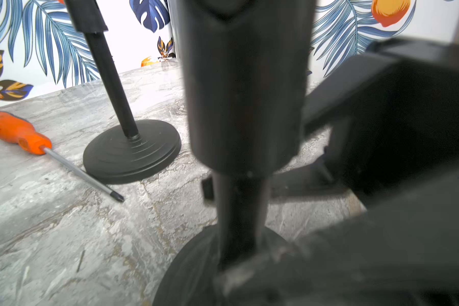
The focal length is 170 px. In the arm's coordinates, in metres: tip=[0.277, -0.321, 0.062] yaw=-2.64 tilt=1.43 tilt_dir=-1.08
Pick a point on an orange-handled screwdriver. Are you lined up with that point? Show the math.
Orange-handled screwdriver: at (38, 140)
Where the gripper would land if lowered vertically: (239, 282)
Gap right in the image ≈ -0.254 m
Gap up in the image ≈ 0.130 m
Image right, in the arm's axes = (cos(yaw), sin(yaw)) = (cos(-2.64), sin(-2.64)) = (-0.877, -0.481)
Image up, in the arm's axes = (-sin(yaw), cos(yaw)) = (0.481, -0.877)
Move = gap right × image right + gap up × image up = -0.254 × (-0.877, -0.481) + 0.130 × (0.481, -0.877) = (0.285, 0.008) m
New position = tip + move = (0.277, -0.321) + (0.285, 0.008) = (0.562, -0.313) m
Distance to move = √(0.285² + 0.008²) = 0.285 m
Lined up (within 0.02 m)? 0.285 ≥ 0.02, so no
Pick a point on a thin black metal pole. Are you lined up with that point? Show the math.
Thin black metal pole: at (96, 39)
Where the gripper would land if lowered vertically: (239, 282)
Gap right in the image ≈ -0.134 m
Gap up in the image ≈ 0.128 m
Image right, in the arm's axes = (cos(yaw), sin(yaw)) = (cos(-2.64), sin(-2.64)) = (-0.877, -0.481)
Image up, in the arm's axes = (-sin(yaw), cos(yaw)) = (0.481, -0.877)
Move = gap right × image right + gap up × image up = -0.134 × (-0.877, -0.481) + 0.128 × (0.481, -0.877) = (0.179, -0.048) m
New position = tip + move = (0.277, -0.321) + (0.179, -0.048) = (0.456, -0.369) m
Distance to move = √(0.179² + (-0.048)²) = 0.185 m
Lined up (within 0.02 m)? 0.185 ≥ 0.02, so no
